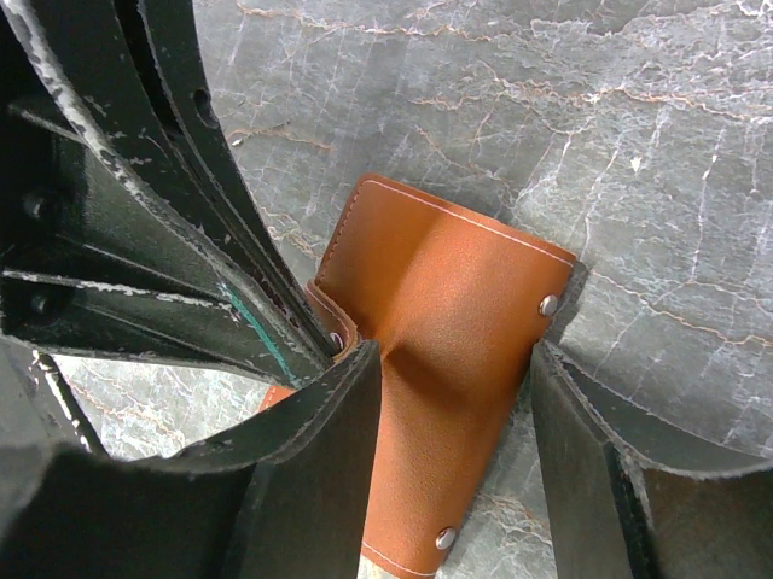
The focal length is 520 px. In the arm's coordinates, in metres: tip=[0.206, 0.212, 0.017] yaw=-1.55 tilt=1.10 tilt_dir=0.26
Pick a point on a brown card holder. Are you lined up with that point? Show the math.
Brown card holder: pixel (440, 282)
Spot straight below the gripper: (455, 349)
Error right in the picture ≈ -0.004 m
Error up in the picture ≈ 0.019 m
Picture right, in the arm's axes = (cos(yaw), sin(yaw)) = (cos(-1.55), sin(-1.55)) = (0.021, -1.000)
Picture up, in the arm's axes = (-sin(yaw), cos(yaw)) = (1.000, 0.021)
Move = error right × picture right + error up × picture up = -0.004 × (0.021, -1.000) + 0.019 × (1.000, 0.021) = (0.019, 0.004) m
Target = tip + move = (0.206, 0.212) + (0.019, 0.004) = (0.225, 0.216) m
Distance to move = √(0.019² + 0.004²) = 0.019 m
Lined up (within 0.02 m)? 0.019 < 0.02, so yes
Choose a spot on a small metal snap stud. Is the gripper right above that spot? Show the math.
Small metal snap stud: pixel (551, 302)
Spot straight below the gripper: (455, 349)
Error right in the picture ≈ 0.026 m
Error up in the picture ≈ 0.013 m
Picture right, in the arm's axes = (cos(yaw), sin(yaw)) = (cos(-1.55), sin(-1.55)) = (0.021, -1.000)
Picture up, in the arm's axes = (-sin(yaw), cos(yaw)) = (1.000, 0.021)
Move = error right × picture right + error up × picture up = 0.026 × (0.021, -1.000) + 0.013 × (1.000, 0.021) = (0.014, -0.026) m
Target = tip + move = (0.206, 0.212) + (0.014, -0.026) = (0.220, 0.186) m
Distance to move = √(0.014² + (-0.026)²) = 0.030 m
Lined up (within 0.02 m)? 0.030 ≥ 0.02, so no
